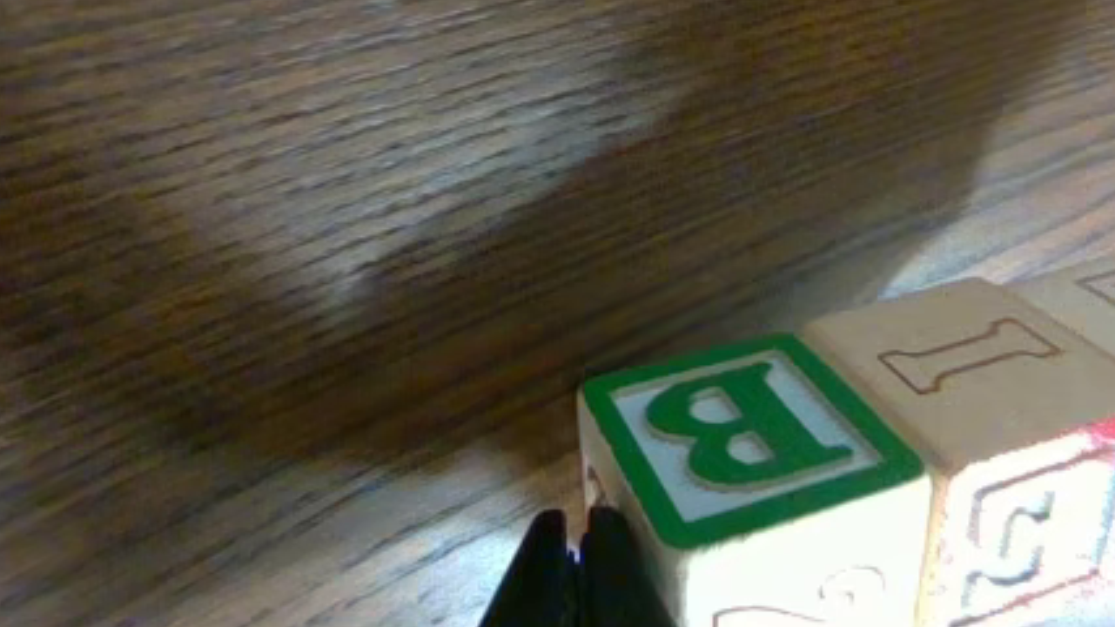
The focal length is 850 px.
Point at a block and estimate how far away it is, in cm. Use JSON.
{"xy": [1035, 421], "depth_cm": 9.0}
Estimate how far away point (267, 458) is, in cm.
8.2
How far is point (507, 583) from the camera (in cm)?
7.7
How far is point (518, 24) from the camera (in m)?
0.08
